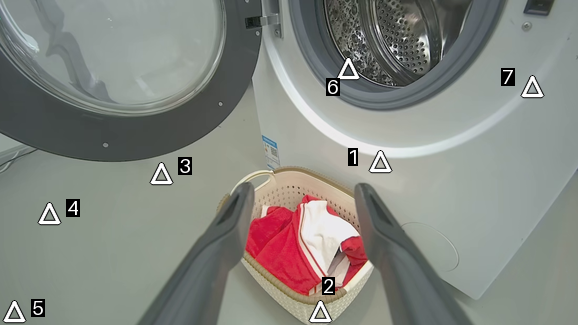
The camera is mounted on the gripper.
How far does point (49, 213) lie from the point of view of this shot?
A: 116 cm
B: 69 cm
B

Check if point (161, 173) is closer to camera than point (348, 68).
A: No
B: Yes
A

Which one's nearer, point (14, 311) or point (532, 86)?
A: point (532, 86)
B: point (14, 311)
A

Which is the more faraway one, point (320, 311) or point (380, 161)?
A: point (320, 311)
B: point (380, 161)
B

